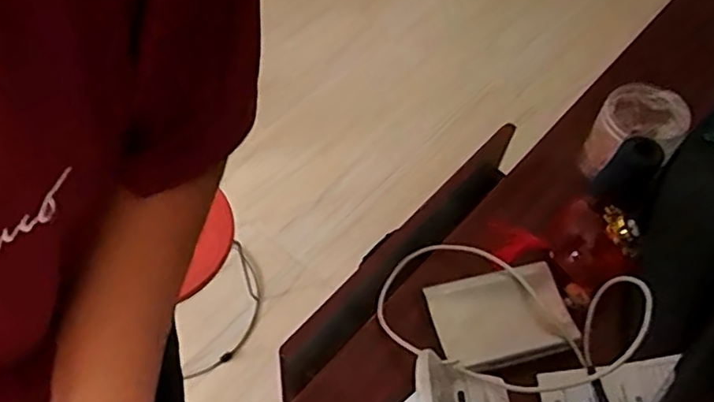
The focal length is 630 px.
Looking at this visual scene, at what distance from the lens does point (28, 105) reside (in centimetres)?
20.3

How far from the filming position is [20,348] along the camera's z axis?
264mm

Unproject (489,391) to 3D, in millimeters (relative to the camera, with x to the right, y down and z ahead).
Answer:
(105, 151, 501)

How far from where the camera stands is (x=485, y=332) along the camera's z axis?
1.866 ft

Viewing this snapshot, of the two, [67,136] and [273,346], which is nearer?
[67,136]

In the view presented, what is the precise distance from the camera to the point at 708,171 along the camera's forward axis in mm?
747

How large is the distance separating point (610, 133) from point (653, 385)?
0.827 feet

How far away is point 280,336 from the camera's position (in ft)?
4.517

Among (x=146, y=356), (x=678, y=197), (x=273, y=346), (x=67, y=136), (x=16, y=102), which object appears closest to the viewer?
(x=16, y=102)

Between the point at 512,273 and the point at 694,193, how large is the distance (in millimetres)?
344

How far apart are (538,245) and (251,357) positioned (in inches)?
35.70

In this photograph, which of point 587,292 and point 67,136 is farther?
point 587,292

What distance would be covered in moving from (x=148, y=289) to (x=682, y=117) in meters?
0.547

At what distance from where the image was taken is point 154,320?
1.007ft

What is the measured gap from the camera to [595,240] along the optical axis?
1.850ft

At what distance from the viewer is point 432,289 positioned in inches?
22.81

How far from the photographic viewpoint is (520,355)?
563 mm

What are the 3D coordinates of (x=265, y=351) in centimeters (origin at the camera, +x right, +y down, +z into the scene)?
(-20.0, 33.0, 137.8)

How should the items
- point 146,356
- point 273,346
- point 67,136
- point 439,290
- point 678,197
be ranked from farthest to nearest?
point 273,346 > point 678,197 > point 439,290 > point 146,356 > point 67,136

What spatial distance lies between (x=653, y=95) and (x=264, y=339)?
0.982m

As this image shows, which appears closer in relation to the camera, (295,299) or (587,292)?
(587,292)

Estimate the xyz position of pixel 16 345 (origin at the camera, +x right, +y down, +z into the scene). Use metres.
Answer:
(-0.143, 0.061, 0.262)

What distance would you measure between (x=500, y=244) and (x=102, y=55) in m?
0.515
